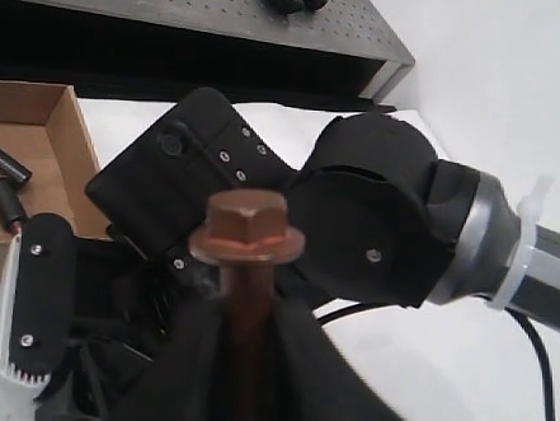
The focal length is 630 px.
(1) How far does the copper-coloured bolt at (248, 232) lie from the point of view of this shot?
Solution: about 10.3 cm
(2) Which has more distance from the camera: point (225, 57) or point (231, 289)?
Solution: point (225, 57)
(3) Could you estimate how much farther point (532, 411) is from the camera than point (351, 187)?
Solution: about 42.8 cm
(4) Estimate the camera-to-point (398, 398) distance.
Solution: about 57.3 cm
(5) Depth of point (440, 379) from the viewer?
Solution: about 62.1 cm
